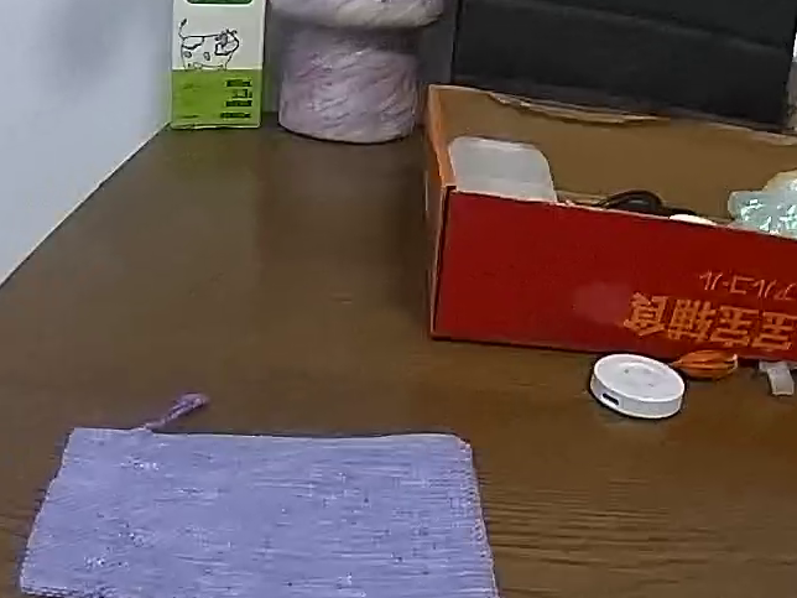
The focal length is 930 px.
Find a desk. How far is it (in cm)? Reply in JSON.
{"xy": [639, 536], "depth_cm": 30.9}
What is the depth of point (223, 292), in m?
0.45
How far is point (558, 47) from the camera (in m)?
0.64
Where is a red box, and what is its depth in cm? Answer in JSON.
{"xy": [739, 315], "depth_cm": 40.2}
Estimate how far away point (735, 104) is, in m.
0.64
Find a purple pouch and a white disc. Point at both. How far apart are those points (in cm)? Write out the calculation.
Purple pouch: at (266, 526), depth: about 29.0 cm
White disc: at (635, 385), depth: about 38.0 cm
Gap across the image: about 15.1 cm
Depth gap = 38.0 - 29.0 = 9.0 cm
Distance = sqrt(gap across the image^2 + depth gap^2) = sqrt(15.1^2 + 9.0^2) = 17.6 cm
